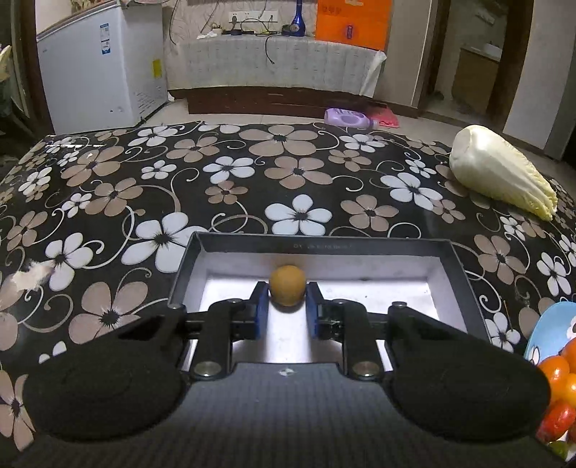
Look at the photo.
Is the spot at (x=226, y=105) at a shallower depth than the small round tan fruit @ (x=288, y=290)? No.
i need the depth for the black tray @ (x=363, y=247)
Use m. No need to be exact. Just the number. 0.16
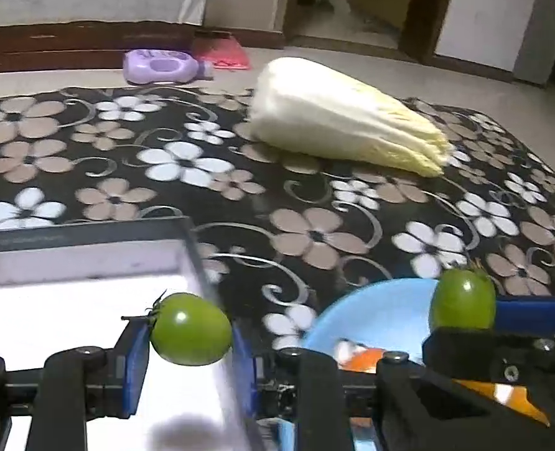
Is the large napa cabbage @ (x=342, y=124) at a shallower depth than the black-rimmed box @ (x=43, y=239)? No.
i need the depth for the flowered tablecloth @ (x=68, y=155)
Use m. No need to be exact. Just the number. 0.36
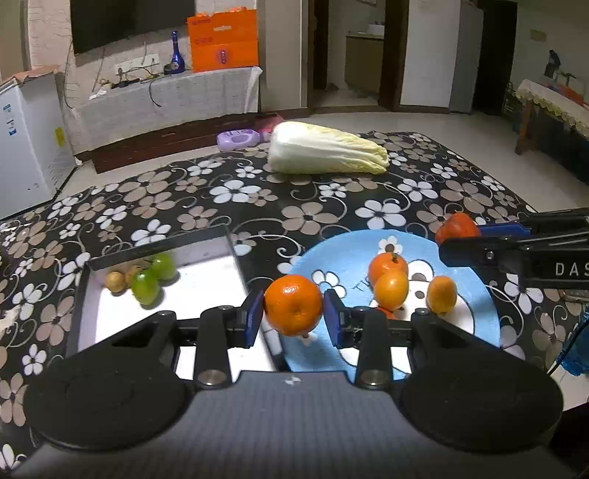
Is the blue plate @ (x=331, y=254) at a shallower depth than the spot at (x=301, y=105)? Yes.
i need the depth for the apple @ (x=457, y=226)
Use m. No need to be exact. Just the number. 0.16
